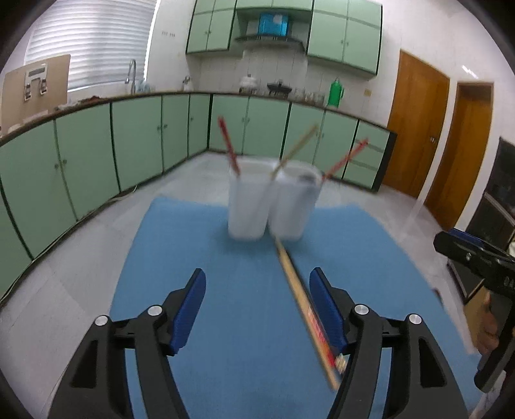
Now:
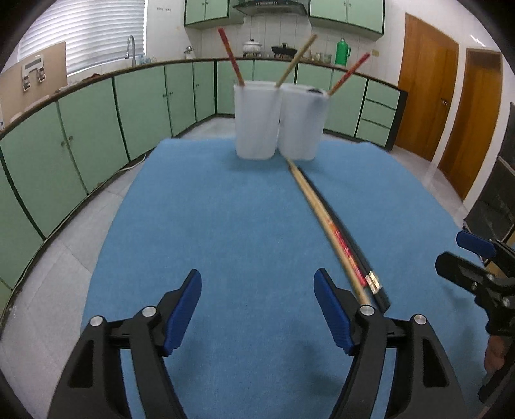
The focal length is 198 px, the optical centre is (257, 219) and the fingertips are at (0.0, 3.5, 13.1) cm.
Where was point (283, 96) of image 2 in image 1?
[275, 188]
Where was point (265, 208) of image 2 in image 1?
[254, 298]
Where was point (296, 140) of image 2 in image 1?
[285, 222]
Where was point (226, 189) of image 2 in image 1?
[219, 275]
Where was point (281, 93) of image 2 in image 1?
[274, 185]
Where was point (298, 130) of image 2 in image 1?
[288, 214]
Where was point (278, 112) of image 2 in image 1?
[269, 200]
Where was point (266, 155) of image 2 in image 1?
[256, 234]
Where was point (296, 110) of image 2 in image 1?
[287, 198]
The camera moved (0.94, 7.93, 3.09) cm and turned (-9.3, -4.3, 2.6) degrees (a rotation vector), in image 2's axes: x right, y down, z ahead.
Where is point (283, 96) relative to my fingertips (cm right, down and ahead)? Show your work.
In image 1: (275, 188)
Lens distortion: too large to triangulate
Depth by eye ~ 23.9 cm
Right of the camera ~ 3.7 cm
Down from the camera ~ -17.3 cm
Offset = (right, down, depth) - fingertips = (3.7, -17.3, 23.9) - (0.0, 3.5, 13.1) = (3.7, -20.8, 10.8) cm
Between the fingers? no
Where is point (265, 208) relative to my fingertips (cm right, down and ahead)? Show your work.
In image 1: (254, 298)
Lens distortion: too large to triangulate
Depth by eye ~ 24.0 cm
Right of the camera = (x - centre x) * depth / focal length = (265 - 257) * 24.0 / 198 = 1.0 cm
Down from the camera = (y - centre y) * depth / focal length = (208 - 219) * 24.0 / 198 = -1.3 cm
Offset = (right, down, depth) - fingertips = (1.0, -1.3, 24.0) - (0.0, 3.5, 13.1) = (1.0, -4.8, 10.9) cm
Between the fingers? no
